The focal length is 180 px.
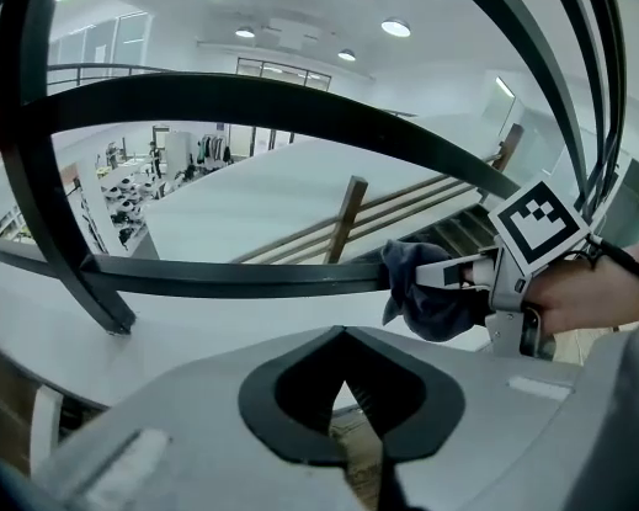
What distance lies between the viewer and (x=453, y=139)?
4.593ft

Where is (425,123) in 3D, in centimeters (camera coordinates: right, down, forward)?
(96.1, -120.4, 128.1)

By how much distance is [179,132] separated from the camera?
4.988m

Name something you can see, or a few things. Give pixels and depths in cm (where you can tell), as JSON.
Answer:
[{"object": "handrail", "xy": [238, 277]}, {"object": "cloth", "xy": [426, 294], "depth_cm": 20.9}, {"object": "wooden banister", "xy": [350, 216], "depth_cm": 180.2}]

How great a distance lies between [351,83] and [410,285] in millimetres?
8005

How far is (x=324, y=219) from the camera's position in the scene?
1886mm

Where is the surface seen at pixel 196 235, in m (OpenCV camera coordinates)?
(-1.263, -0.176, 1.733)

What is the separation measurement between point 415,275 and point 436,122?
1913 millimetres

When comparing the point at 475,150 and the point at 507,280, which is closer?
the point at 507,280

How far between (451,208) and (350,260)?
1.518m

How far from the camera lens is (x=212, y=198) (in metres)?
1.505

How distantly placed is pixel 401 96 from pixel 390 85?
782 mm

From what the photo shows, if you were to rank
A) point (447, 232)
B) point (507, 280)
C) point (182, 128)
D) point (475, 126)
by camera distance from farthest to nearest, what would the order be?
1. point (182, 128)
2. point (447, 232)
3. point (475, 126)
4. point (507, 280)

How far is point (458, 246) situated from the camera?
72.08 inches

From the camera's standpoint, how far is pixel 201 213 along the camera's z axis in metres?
1.580

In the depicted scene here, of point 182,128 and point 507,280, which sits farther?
point 182,128

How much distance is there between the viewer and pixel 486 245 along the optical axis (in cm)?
167.8

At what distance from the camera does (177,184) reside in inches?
143.35
